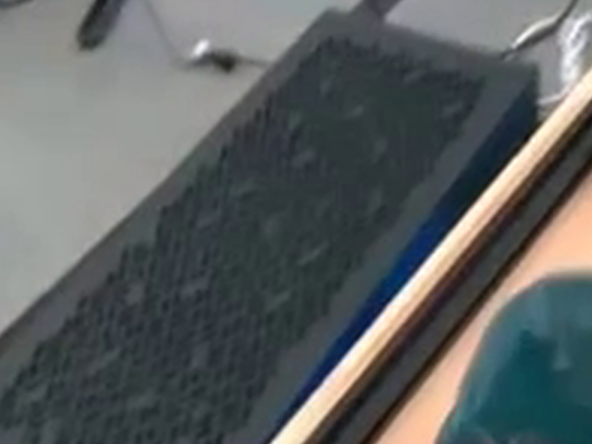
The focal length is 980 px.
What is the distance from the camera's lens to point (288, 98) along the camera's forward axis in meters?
0.947

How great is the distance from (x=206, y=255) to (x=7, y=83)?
135.6 cm

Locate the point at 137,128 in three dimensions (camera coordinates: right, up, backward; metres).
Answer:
(-0.284, 0.168, -1.886)

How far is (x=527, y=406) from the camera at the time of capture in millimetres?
211

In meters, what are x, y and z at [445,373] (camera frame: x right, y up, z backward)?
(0.074, -0.074, -0.474)

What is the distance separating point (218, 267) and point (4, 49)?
1.469 meters

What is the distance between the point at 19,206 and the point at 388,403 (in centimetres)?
143.6

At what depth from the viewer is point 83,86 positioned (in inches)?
78.94

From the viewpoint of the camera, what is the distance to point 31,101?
1999 millimetres

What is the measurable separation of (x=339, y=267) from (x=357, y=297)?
0.037 meters

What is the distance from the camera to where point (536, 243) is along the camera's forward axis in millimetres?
516

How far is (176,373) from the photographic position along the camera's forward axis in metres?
0.753

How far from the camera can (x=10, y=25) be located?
2.192m

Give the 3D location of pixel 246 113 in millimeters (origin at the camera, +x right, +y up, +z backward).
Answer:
(-43, 100, -947)

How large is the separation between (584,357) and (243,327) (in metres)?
0.567

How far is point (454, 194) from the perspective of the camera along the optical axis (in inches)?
32.15

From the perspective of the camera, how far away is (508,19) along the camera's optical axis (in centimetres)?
190.3
